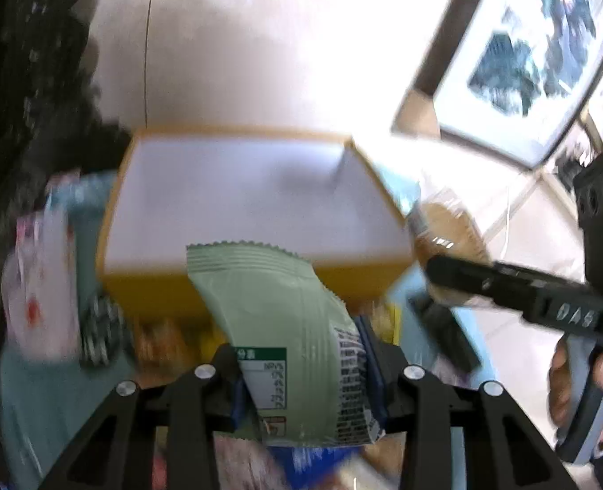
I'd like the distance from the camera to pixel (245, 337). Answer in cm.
8.8

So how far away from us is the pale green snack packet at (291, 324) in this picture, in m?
0.091

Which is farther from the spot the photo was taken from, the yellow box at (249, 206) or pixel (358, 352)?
yellow box at (249, 206)

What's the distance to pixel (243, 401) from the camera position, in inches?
3.1

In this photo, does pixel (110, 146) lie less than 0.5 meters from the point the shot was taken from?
yes

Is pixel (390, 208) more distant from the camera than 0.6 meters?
no

